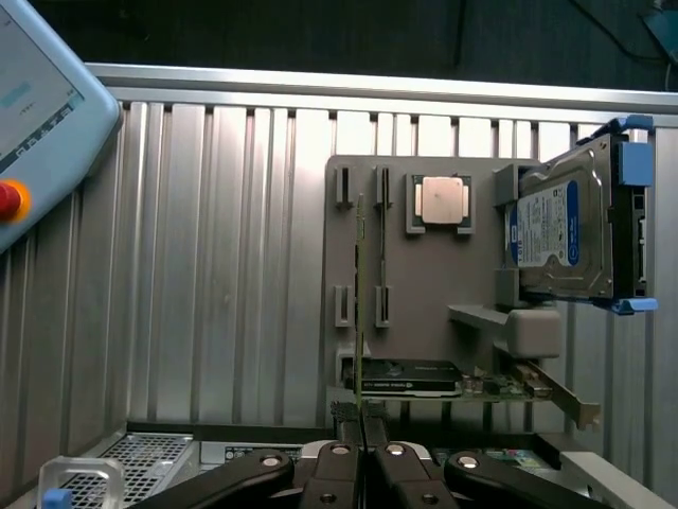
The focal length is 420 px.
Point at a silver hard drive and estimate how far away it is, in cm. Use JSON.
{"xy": [555, 233], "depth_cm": 30.5}
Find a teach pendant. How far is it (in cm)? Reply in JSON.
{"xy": [37, 117], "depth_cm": 35.9}
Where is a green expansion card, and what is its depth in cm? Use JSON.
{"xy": [466, 385], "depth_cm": 32.6}
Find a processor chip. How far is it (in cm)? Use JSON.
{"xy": [443, 200], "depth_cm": 38.2}
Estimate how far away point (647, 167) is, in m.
0.247
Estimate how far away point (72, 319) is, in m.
0.387
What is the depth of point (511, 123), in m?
0.409
